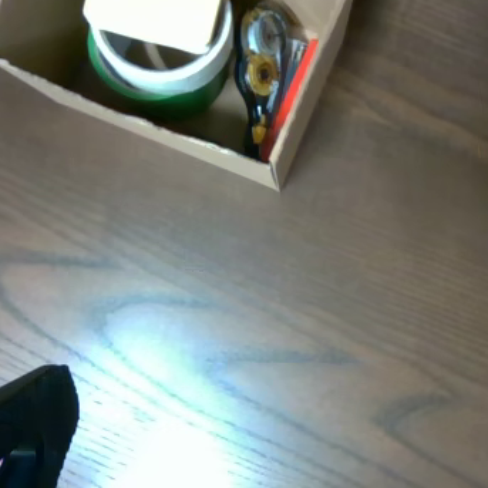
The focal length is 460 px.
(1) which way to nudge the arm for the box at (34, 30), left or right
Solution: left
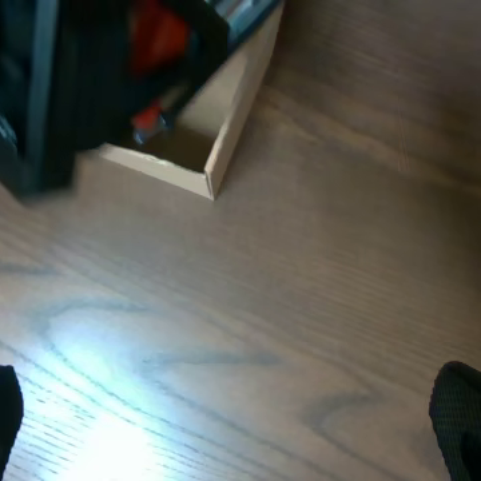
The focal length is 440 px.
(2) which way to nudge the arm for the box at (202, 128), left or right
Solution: left
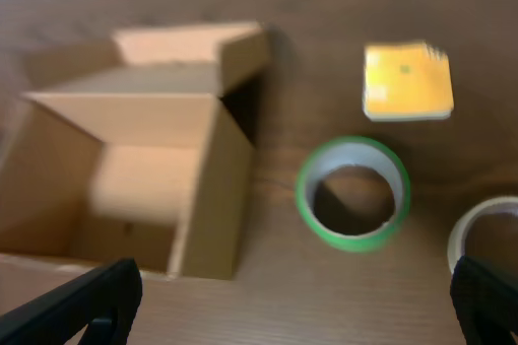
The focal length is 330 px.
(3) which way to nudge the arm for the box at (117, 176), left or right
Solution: left
